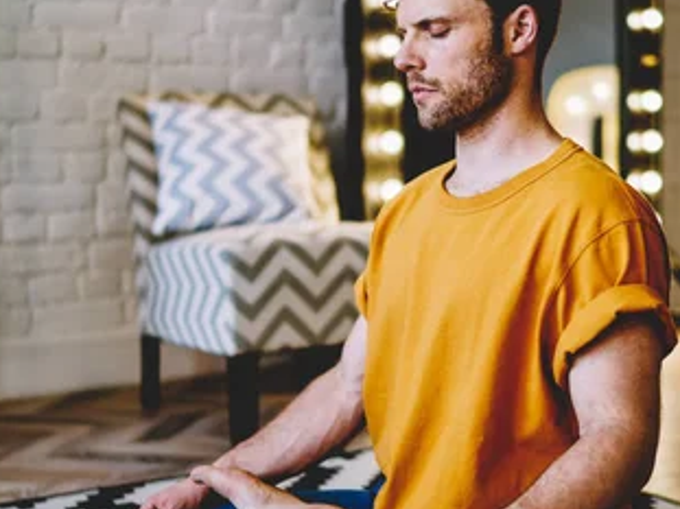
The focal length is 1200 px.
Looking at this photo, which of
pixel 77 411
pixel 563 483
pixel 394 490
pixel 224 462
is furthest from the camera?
pixel 77 411

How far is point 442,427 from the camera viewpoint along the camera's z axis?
1.29 meters

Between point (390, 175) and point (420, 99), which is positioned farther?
point (390, 175)

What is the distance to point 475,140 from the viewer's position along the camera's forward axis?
51.9 inches

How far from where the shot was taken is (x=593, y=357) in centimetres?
117

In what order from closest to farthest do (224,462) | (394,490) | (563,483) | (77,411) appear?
(563,483)
(394,490)
(224,462)
(77,411)

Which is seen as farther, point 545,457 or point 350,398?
point 350,398

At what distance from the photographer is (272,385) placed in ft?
10.8

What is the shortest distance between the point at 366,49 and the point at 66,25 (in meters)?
0.81

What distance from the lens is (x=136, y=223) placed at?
303 centimetres

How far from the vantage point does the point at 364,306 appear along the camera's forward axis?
1.50 meters

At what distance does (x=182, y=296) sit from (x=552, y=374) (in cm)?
167

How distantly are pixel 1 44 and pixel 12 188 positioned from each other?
0.37 m

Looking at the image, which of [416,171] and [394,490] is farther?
[416,171]

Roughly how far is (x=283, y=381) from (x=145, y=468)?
88cm

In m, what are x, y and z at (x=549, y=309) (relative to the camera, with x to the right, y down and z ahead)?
(0.21, 0.06, 1.21)

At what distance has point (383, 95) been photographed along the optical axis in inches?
135

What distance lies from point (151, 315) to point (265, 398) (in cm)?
37

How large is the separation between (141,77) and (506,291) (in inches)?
89.1

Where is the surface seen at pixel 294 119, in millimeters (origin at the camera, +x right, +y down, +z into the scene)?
(-120, -356, 3183)

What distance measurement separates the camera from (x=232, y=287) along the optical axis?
2.59 meters

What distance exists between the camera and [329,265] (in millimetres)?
2721

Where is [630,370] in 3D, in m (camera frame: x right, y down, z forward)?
(0.28, 0.11, 1.16)
